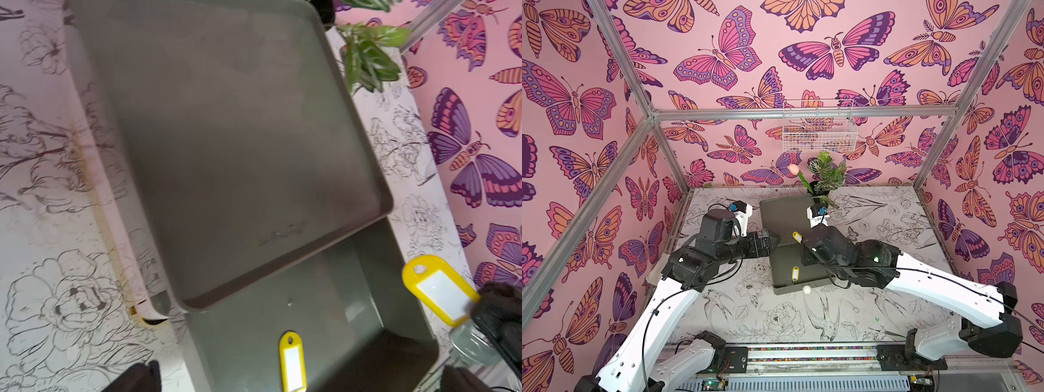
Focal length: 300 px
Q1. Determine whether the yellow tag at pixel (293, 367) is within 29 centimetres of the end-effector fingertips. (yes/no)
A1. Yes.

